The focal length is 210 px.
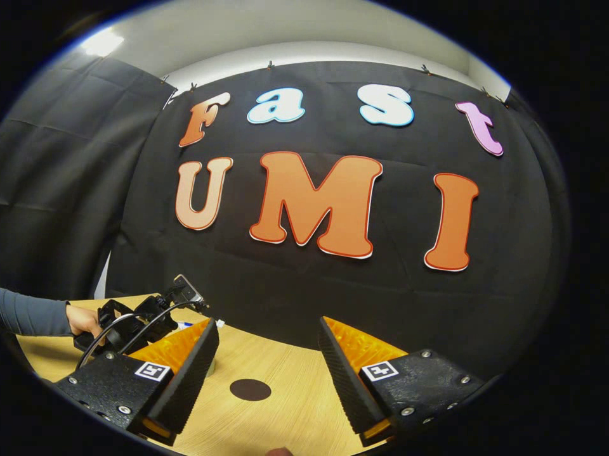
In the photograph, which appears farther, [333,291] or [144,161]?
[144,161]

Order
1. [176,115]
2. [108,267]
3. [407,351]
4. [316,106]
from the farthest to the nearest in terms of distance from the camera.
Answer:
1. [176,115]
2. [108,267]
3. [316,106]
4. [407,351]

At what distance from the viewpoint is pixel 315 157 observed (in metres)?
0.547

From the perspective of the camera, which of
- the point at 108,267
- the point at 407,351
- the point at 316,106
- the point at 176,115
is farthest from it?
the point at 176,115

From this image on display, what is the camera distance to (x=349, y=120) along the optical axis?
1.736ft

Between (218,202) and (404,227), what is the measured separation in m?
0.570

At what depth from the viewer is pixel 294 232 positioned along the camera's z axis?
1.799ft

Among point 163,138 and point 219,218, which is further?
point 163,138

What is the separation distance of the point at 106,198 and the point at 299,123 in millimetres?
916

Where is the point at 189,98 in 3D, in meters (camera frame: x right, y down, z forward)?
(-0.586, -0.845, 0.775)

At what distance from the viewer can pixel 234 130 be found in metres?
0.650

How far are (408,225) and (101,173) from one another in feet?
3.937

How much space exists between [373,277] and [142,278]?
928mm

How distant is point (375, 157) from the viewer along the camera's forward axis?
49.9 cm

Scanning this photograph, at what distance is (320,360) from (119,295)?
0.996m

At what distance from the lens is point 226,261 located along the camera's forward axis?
60.6 cm

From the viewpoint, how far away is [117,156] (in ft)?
1.942

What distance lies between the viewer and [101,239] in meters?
0.587

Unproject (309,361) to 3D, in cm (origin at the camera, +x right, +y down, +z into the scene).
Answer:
(3.4, 42.7, 46.2)

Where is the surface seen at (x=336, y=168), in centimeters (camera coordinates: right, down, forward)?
(9.1, -18.0, 52.6)

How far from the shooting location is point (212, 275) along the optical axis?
2.026 feet

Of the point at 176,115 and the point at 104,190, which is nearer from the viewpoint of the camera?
the point at 104,190

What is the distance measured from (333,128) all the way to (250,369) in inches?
30.88
